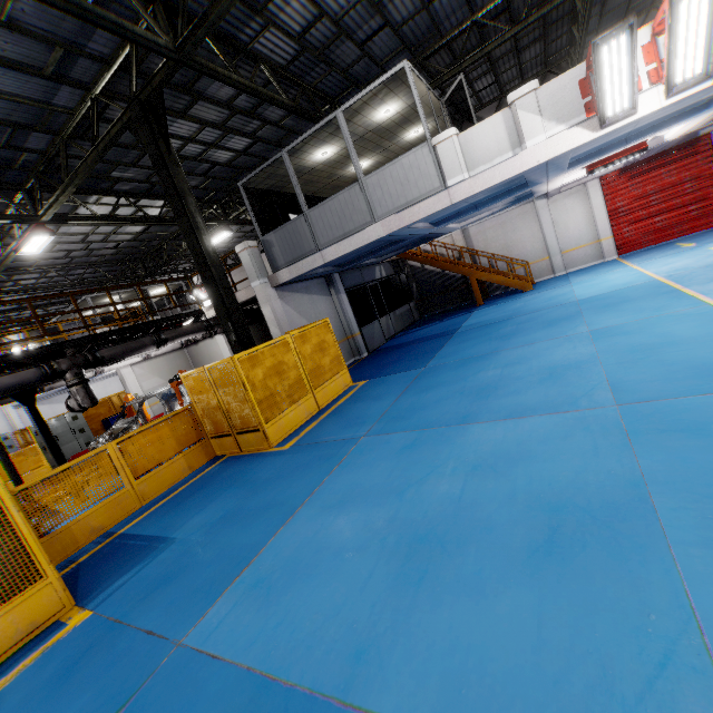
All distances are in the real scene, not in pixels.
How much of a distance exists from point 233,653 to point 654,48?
35.5ft

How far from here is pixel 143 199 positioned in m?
14.5

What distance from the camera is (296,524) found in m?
4.68

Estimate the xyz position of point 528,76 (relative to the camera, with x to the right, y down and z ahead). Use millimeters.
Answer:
(7876, -12821, 16312)

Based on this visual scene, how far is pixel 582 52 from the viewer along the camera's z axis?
519 inches

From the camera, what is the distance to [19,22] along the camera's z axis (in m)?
6.43

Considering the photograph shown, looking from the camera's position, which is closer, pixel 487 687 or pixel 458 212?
pixel 487 687

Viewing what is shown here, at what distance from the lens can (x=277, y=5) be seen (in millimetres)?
7996

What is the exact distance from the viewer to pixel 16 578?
4352 millimetres

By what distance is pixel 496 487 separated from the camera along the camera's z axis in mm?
3953

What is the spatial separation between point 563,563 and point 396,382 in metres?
6.94

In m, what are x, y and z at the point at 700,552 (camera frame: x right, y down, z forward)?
(2.41, 1.37, 2.50)

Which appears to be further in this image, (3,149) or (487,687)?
(3,149)

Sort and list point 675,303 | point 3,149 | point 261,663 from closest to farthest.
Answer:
point 261,663 → point 675,303 → point 3,149

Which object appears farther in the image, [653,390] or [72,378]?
[72,378]

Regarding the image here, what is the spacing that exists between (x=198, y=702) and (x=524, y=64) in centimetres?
2091

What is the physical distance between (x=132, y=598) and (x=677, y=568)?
5559mm

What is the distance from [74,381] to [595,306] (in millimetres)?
14206

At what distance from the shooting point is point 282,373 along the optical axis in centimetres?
891

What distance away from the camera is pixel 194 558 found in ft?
15.7

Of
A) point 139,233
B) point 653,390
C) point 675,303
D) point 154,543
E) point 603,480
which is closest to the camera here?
point 603,480

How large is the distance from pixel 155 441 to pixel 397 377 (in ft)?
20.4

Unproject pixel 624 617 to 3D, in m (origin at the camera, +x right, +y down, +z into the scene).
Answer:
(1.71, 1.66, 2.27)
